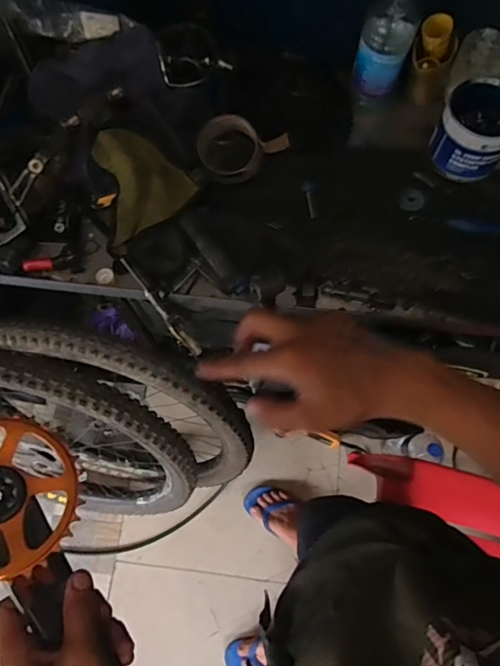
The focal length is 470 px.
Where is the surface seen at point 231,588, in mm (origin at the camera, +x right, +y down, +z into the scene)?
(-50, 679, 1260)

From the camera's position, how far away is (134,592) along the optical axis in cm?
130.0

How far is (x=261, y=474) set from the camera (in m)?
1.364

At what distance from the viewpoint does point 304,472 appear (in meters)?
1.372

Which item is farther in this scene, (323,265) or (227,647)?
(227,647)

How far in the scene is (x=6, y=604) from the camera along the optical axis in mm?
364

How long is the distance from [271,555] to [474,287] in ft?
3.099

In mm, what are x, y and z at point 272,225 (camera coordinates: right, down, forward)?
(31, -153, 667)

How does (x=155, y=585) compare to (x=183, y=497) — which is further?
(x=155, y=585)

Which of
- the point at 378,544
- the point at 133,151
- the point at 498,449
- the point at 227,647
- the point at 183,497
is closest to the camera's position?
the point at 498,449

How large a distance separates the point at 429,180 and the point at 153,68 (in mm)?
417

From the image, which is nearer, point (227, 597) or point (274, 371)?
point (274, 371)

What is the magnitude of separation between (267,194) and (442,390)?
0.431 m

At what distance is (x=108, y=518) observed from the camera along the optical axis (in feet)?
4.375

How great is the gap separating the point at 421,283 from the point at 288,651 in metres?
0.450

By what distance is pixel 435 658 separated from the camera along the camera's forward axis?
256 millimetres

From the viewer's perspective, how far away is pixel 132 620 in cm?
128.1

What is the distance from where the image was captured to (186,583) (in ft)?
4.215

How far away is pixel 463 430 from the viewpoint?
361 millimetres

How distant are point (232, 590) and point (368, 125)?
45.64 inches

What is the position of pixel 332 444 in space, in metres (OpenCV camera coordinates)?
(0.235, 0.317, 1.351)

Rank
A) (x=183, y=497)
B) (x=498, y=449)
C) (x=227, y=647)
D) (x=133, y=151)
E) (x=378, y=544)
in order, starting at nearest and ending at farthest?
(x=498, y=449) < (x=378, y=544) < (x=133, y=151) < (x=183, y=497) < (x=227, y=647)

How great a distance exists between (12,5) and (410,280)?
0.654 m
